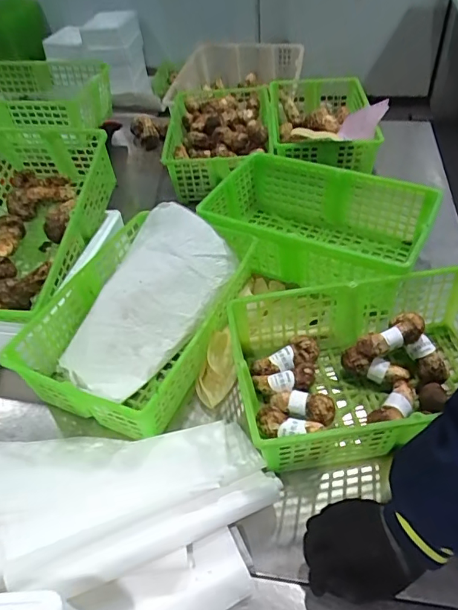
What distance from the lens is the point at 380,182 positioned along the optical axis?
2.576 ft

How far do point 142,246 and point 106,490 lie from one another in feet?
1.200

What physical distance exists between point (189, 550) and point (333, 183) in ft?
1.987

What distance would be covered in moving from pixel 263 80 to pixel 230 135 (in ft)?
2.157

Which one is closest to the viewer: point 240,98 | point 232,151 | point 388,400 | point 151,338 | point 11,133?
point 388,400

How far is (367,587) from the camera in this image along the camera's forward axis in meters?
0.448

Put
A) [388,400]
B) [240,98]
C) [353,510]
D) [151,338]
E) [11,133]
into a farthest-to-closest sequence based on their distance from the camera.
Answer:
[240,98] → [11,133] → [151,338] → [388,400] → [353,510]

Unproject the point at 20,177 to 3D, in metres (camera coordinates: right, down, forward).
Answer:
(-0.353, -0.217, 0.812)

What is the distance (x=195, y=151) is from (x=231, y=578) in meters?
0.800

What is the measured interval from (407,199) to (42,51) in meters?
1.838

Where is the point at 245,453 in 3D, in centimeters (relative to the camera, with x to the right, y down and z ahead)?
(1.8, 16.9, 54.3)

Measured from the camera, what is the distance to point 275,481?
0.517 m

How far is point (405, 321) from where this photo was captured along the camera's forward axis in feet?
2.043

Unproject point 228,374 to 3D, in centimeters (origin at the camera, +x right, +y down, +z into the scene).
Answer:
(-0.1, 9.2, 63.8)

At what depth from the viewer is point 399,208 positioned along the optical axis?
803 millimetres

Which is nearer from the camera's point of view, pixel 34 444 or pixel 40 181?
pixel 34 444

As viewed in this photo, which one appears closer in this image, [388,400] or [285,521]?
[285,521]

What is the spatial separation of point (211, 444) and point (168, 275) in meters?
0.260

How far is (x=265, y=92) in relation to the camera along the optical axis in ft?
3.576

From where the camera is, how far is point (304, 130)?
1.015m

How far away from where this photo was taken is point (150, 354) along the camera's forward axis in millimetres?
669

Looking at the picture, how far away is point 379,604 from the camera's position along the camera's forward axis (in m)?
0.465
